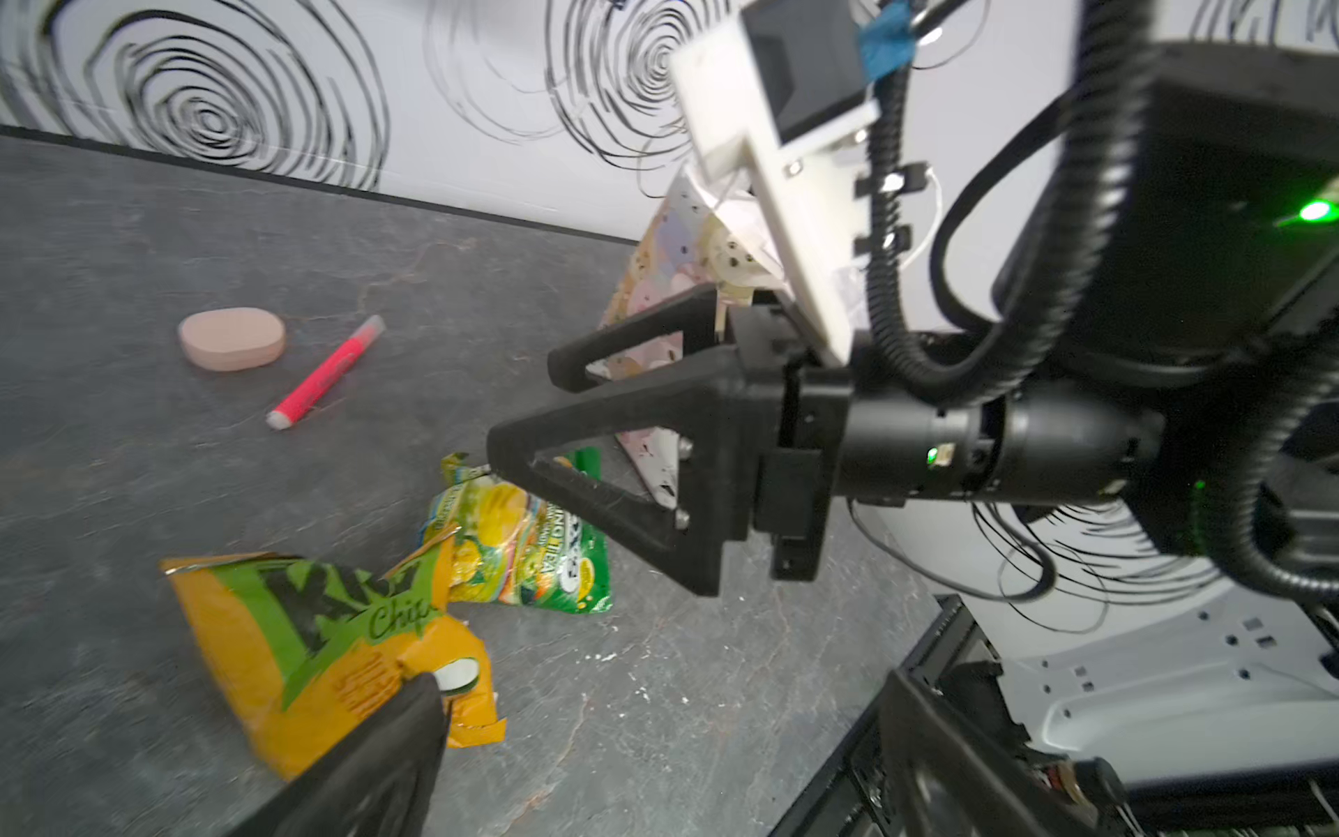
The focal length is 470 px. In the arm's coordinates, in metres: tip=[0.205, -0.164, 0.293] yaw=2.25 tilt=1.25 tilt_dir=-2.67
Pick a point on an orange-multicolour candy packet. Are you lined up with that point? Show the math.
Orange-multicolour candy packet: at (314, 637)
Where the gripper would land if it went straight down: (404, 804)
Gap right in the picture ≈ -0.077 m
Gap up in the picture ≈ 0.058 m
Picture right, in the arm's axes = (cos(yaw), sin(yaw)) = (cos(2.25), sin(2.25)) = (-0.628, 0.778)
Picture up, in the arm's axes = (-sin(yaw), cos(yaw)) = (-0.778, -0.628)
Move = gap right · picture right + gap up · picture up = -0.077 · (-0.628, 0.778) + 0.058 · (-0.778, -0.628) = (0.003, -0.096) m
Target = tip + move = (0.205, -0.164) + (0.003, -0.096) = (0.208, -0.260) m
Length of the move = √(0.003² + (-0.096)²) = 0.096 m
Lined up (within 0.02 m)? 0.096 ≥ 0.02, so no
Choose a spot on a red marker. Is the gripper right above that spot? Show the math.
Red marker: at (304, 396)
Where the gripper would land if it went straight down: (404, 804)
Gap right in the picture ≈ -0.155 m
Gap up in the picture ≈ 0.230 m
Picture right, in the arm's axes = (cos(yaw), sin(yaw)) = (cos(2.25), sin(2.25)) = (-0.628, 0.778)
Picture up, in the arm's axes = (-sin(yaw), cos(yaw)) = (-0.778, -0.628)
Move = gap right · picture right + gap up · picture up = -0.155 · (-0.628, 0.778) + 0.230 · (-0.778, -0.628) = (-0.082, -0.265) m
Target = tip + move = (0.205, -0.164) + (-0.082, -0.265) = (0.123, -0.429) m
Length of the move = √((-0.082)² + (-0.265)²) = 0.277 m
Lined up (within 0.02 m)? 0.277 ≥ 0.02, so no
